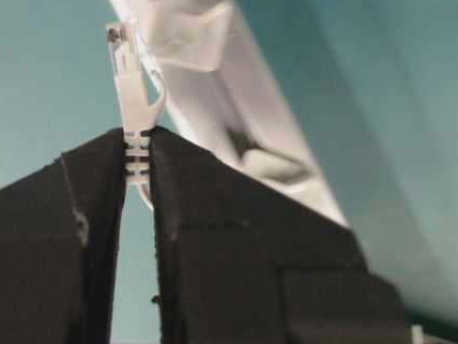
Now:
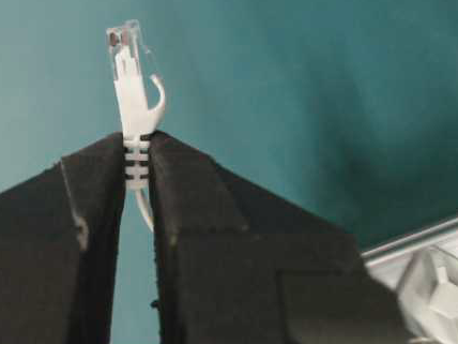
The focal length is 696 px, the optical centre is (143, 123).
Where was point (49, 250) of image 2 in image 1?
on the gripper
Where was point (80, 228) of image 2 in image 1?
on the gripper
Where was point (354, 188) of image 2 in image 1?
out of view
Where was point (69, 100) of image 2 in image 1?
out of view
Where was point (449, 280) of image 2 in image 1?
out of view
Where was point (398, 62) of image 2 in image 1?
out of view
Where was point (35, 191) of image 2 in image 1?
on the gripper
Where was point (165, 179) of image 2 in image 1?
on the gripper
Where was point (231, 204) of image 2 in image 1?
on the gripper
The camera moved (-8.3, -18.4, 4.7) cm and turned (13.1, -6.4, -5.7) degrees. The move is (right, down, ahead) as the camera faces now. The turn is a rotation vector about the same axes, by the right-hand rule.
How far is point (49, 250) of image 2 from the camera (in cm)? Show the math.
Same point in image 1: it moves with the camera, so can't triangulate
Depth ≈ 8.1 cm
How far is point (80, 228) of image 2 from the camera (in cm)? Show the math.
Same point in image 1: it moves with the camera, so can't triangulate
Depth ≈ 8.9 cm
